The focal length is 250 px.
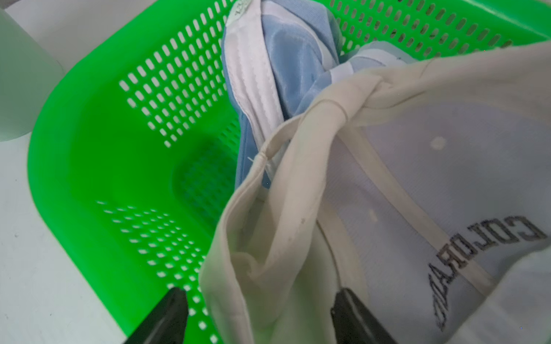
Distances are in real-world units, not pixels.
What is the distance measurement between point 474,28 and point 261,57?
0.140 meters

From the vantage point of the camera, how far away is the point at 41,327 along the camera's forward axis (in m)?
0.175

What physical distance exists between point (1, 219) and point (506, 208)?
1.211ft

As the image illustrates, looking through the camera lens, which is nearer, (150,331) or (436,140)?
(150,331)

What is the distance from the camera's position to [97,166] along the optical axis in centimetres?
14.4

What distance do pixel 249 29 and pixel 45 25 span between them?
1.002 feet

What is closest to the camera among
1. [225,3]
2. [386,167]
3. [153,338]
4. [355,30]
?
[153,338]

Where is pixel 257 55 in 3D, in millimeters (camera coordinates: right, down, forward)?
(-12, -72, 158)

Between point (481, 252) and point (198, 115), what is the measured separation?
0.707ft

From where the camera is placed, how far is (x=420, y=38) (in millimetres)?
190

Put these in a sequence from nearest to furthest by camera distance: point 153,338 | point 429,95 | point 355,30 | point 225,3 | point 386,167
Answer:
point 153,338
point 429,95
point 386,167
point 225,3
point 355,30

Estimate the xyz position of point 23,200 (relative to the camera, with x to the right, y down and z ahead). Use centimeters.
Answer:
(-22.8, 2.5, 20.6)

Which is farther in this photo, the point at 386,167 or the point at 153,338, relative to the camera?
the point at 386,167

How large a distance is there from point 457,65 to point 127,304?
0.553 feet

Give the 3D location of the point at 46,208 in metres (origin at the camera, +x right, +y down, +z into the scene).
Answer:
(-0.111, 0.016, 0.111)

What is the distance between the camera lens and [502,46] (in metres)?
0.166

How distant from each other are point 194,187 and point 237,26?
4.94 inches

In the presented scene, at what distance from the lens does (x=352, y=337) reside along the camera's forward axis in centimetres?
8.4

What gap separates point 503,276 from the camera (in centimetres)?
14.2

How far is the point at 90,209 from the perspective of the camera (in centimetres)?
11.7

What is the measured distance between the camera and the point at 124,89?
0.154 meters

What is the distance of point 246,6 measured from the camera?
0.535ft

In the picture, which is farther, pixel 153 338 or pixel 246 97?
pixel 246 97
